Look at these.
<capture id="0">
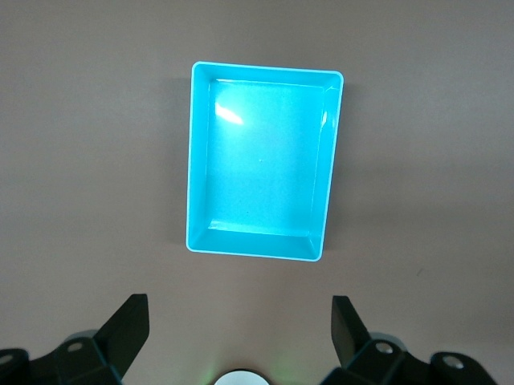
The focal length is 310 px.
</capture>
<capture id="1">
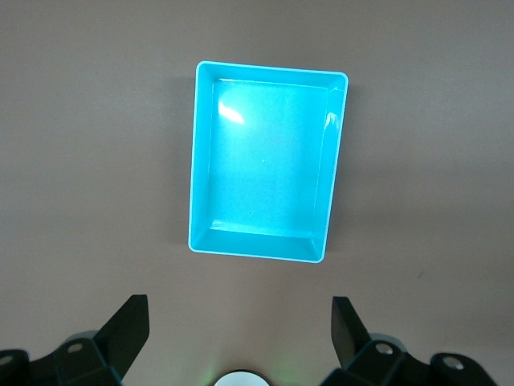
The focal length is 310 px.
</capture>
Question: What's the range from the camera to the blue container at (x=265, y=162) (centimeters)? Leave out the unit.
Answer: 61.9

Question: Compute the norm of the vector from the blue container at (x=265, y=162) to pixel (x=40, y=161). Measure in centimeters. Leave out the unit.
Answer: 45.9

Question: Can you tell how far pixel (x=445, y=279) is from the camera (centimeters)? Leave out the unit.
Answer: 66.5

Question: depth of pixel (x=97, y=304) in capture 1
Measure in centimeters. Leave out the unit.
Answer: 69.4

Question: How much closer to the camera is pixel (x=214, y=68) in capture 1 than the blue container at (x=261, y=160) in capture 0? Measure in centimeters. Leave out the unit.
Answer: 11.2

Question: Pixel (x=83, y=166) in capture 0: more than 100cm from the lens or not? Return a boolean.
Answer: false

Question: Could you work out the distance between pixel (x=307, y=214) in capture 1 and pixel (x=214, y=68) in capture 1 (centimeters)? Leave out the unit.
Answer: 32.8

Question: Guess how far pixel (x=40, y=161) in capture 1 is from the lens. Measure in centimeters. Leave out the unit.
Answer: 62.8

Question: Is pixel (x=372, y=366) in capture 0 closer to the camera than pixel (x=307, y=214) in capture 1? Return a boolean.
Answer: true

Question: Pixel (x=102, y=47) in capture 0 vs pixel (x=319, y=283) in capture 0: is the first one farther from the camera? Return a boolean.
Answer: false

